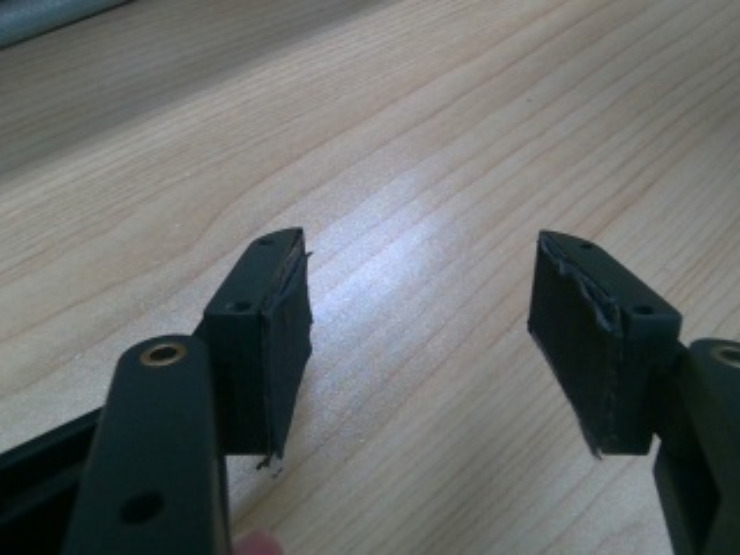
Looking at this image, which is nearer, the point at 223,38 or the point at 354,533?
the point at 354,533

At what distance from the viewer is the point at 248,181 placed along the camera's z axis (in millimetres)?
143

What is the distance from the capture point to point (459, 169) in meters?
0.154

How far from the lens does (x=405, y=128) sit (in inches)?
6.23

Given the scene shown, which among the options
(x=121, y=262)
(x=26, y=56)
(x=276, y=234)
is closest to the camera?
(x=276, y=234)

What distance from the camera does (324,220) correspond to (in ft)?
0.462

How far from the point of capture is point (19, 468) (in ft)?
0.217

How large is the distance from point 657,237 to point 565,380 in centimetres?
8.8

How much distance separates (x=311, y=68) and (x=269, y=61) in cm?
1.3

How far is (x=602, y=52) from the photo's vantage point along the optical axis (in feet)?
0.611

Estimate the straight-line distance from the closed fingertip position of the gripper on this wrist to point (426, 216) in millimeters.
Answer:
41

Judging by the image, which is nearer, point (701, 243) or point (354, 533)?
point (354, 533)

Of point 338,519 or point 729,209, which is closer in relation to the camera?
point 338,519

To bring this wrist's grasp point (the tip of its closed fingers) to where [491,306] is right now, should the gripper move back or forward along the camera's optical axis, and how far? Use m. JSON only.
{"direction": "forward", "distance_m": 0.029}

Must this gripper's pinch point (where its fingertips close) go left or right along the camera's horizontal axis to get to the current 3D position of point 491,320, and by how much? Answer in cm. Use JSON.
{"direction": "right", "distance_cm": 2.4}

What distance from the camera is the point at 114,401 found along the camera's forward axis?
65 mm

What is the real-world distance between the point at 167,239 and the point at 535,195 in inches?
4.22

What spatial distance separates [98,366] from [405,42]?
0.139 m

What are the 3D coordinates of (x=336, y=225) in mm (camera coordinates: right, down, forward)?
(-9, -15, 141)

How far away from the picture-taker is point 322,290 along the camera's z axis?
13.2 centimetres

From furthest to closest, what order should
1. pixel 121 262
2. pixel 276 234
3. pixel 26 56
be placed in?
pixel 26 56, pixel 121 262, pixel 276 234

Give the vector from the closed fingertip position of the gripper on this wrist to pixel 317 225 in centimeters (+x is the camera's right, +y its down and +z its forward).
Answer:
(-2.3, -1.0, 3.3)

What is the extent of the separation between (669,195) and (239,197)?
0.137 metres

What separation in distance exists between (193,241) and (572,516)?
4.57 inches

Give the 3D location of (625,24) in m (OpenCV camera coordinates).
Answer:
(0.102, -0.101, 0.195)

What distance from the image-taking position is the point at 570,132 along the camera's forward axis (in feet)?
0.547

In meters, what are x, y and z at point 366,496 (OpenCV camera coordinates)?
(-0.001, 0.049, 0.113)
